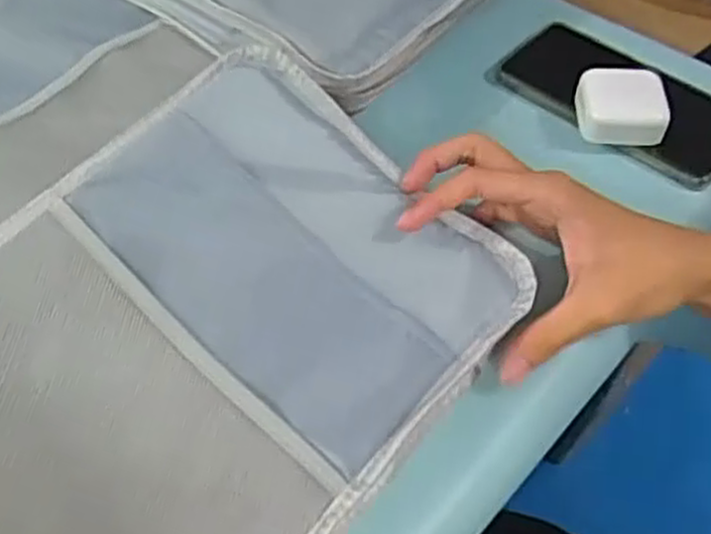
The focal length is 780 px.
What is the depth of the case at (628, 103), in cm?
51.7
